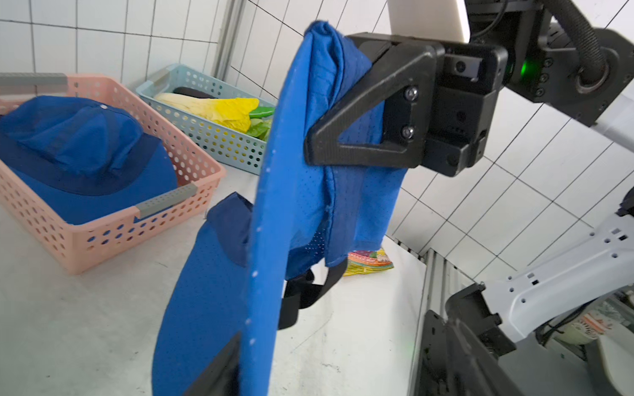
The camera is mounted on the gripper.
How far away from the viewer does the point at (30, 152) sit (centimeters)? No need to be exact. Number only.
40

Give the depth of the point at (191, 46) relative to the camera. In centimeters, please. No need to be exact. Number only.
69

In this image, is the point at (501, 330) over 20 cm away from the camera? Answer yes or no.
yes

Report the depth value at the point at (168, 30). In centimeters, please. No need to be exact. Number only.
62

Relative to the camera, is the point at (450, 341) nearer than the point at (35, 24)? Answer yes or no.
yes

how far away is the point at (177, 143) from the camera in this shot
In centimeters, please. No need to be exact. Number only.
47

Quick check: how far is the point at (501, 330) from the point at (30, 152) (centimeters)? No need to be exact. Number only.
65

